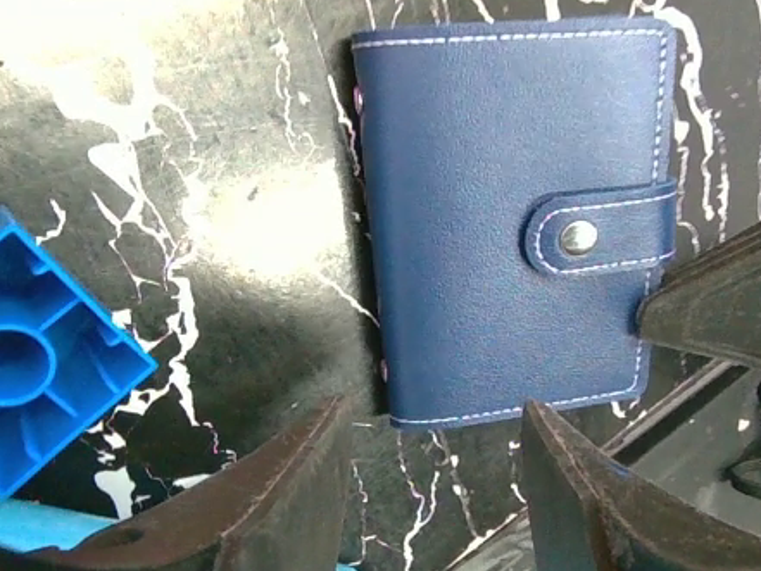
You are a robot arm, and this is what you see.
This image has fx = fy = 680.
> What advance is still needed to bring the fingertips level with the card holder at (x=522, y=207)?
About 5.2 centimetres
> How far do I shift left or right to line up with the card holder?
Right by 2.2 centimetres
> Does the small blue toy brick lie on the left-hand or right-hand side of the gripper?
Left
